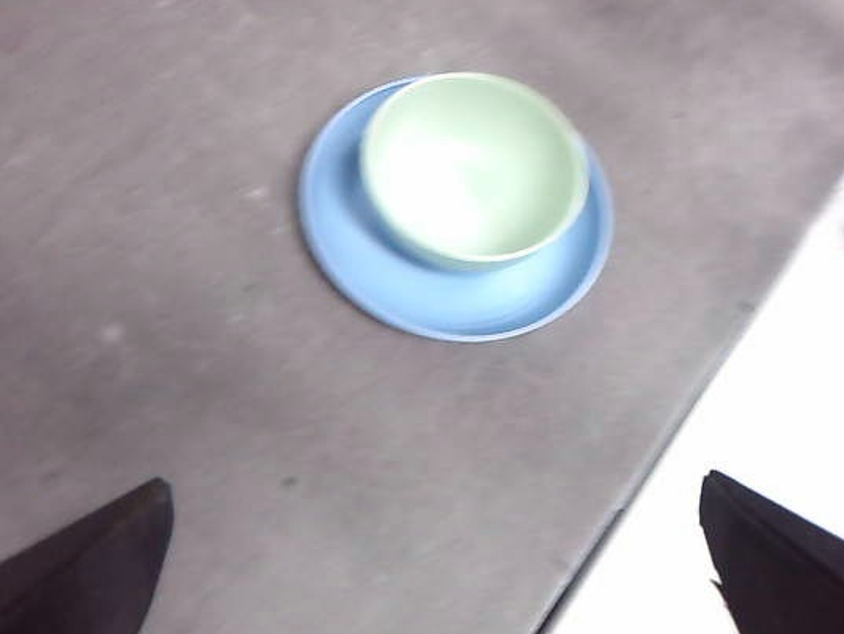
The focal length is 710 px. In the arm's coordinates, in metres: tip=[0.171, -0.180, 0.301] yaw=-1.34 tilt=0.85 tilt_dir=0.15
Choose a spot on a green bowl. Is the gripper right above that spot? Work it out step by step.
Green bowl: at (475, 165)
Going straight down, the gripper lands at: (390, 633)
Error right in the picture ≈ 0.049 m
Error up in the picture ≈ 0.296 m
Picture right, in the arm's axes = (cos(yaw), sin(yaw)) = (cos(-1.34), sin(-1.34)) = (0.229, -0.973)
Picture up, in the arm's axes = (-sin(yaw), cos(yaw)) = (0.973, 0.229)
Move = error right × picture right + error up × picture up = 0.049 × (0.229, -0.973) + 0.296 × (0.973, 0.229) = (0.299, 0.020) m
Goal = tip + move = (0.171, -0.180) + (0.299, 0.020) = (0.470, -0.160) m
Length of the move = √(0.299² + 0.020²) = 0.300 m
Lined up (within 0.02 m)? 0.300 ≥ 0.02, so no
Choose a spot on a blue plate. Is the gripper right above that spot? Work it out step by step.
Blue plate: at (450, 305)
Going straight down, the gripper lands at: (390, 633)
Error right in the picture ≈ 0.031 m
Error up in the picture ≈ 0.189 m
Picture right, in the arm's axes = (cos(yaw), sin(yaw)) = (cos(-1.34), sin(-1.34)) = (0.229, -0.973)
Picture up, in the arm's axes = (-sin(yaw), cos(yaw)) = (0.973, 0.229)
Move = error right × picture right + error up × picture up = 0.031 × (0.229, -0.973) + 0.189 × (0.973, 0.229) = (0.191, 0.013) m
Goal = tip + move = (0.171, -0.180) + (0.191, 0.013) = (0.362, -0.167) m
Length of the move = √(0.191² + 0.013²) = 0.191 m
Lined up (within 0.02 m)? 0.191 ≥ 0.02, so no
